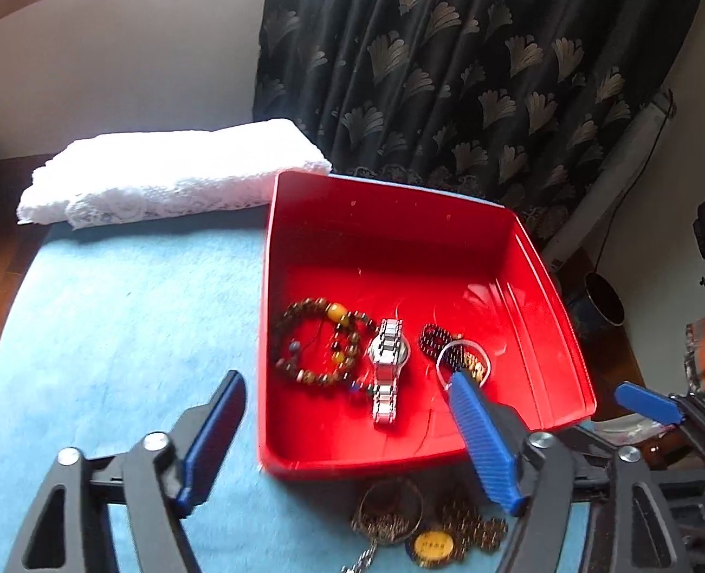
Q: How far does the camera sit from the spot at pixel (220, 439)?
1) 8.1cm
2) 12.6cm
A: 1) 8.1cm
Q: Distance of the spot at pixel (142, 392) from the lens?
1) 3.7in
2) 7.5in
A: 2) 7.5in
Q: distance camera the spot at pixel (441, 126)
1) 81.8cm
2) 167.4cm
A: 1) 81.8cm
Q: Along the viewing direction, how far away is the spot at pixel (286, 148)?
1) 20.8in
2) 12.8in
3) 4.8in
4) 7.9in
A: 2) 12.8in
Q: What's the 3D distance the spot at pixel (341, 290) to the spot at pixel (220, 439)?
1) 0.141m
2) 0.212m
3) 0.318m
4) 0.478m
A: 2) 0.212m
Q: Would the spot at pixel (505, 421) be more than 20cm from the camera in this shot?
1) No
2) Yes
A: 1) No
